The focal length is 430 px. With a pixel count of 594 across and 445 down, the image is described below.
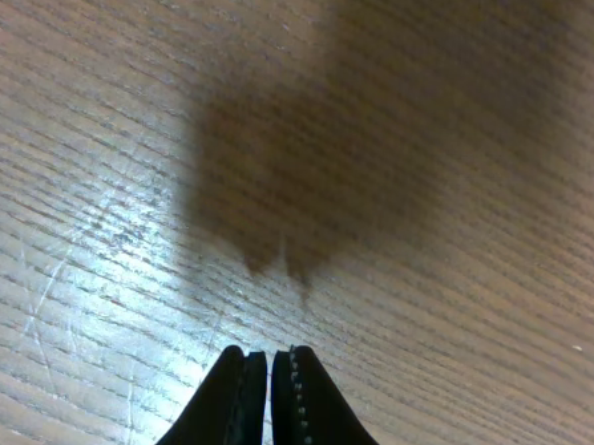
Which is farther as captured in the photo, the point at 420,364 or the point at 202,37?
the point at 420,364

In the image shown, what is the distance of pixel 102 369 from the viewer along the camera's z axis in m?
0.120

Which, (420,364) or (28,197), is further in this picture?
(420,364)

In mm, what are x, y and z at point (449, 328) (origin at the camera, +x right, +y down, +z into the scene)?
(43, 30, 126)

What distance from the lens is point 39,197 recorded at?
0.106 meters

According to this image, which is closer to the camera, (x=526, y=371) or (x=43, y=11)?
(x=43, y=11)

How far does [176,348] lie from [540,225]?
0.347 ft

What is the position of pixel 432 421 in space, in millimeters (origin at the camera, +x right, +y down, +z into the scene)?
(41, 61, 134)

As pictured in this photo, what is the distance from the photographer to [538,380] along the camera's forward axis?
5.27 inches

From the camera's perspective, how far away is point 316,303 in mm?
121

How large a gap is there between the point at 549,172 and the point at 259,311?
86 millimetres

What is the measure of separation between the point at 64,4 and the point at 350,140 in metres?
0.075

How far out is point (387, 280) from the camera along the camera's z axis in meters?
0.121

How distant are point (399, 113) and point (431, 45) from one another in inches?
0.68

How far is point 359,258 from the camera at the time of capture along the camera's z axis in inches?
4.66

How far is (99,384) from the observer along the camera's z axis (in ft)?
0.396

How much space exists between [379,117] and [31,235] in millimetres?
95

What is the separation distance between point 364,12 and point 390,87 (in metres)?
0.018

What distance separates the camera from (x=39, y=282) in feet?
0.366

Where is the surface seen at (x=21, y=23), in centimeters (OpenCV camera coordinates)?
(-6.4, -4.7, 9.5)

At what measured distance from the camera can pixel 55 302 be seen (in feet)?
0.372
